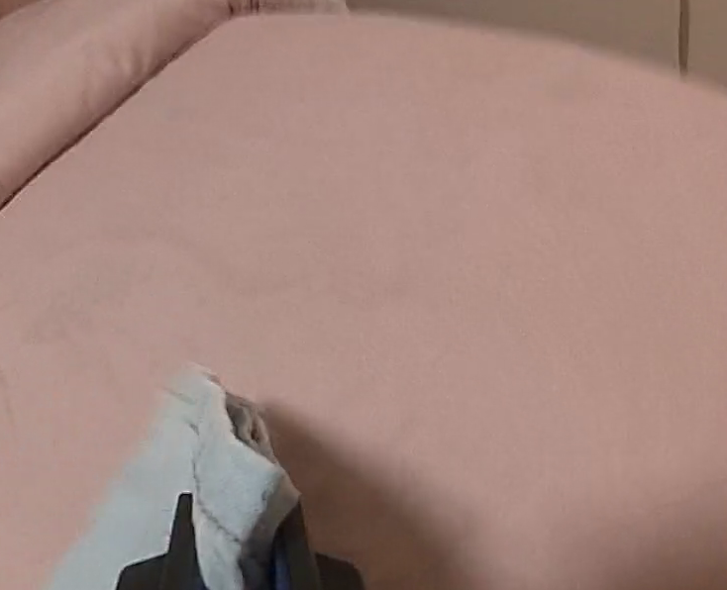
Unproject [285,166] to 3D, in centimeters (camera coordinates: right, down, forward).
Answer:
(-4.3, -7.5, 34.5)

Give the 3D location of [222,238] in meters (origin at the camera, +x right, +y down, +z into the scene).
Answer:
(-0.076, -0.032, 0.324)

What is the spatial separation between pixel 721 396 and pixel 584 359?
5.3cm

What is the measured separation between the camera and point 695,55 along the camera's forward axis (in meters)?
0.614

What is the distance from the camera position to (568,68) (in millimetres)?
312

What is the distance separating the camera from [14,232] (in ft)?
1.530

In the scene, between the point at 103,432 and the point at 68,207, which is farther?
the point at 68,207

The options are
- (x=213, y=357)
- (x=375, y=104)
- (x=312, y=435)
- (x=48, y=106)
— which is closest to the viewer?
(x=312, y=435)

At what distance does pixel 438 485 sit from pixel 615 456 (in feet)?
0.201

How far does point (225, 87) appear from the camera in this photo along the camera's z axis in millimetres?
462

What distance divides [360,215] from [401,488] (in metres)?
0.140

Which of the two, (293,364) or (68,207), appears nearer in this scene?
(293,364)

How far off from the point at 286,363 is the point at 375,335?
0.039m

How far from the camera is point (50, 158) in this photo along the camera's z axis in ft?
1.795

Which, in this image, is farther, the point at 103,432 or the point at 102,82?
the point at 102,82

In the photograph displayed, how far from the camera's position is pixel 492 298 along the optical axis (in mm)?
239

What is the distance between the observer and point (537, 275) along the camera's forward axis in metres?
0.238

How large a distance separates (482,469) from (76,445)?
192 mm

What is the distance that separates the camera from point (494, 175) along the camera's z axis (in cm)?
27.8

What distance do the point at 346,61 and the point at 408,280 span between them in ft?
0.707

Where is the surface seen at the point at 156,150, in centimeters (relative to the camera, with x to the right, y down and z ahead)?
(-15.3, -11.3, 43.5)

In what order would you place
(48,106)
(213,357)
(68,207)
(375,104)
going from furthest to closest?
(48,106), (68,207), (375,104), (213,357)

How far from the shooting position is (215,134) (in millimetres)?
412
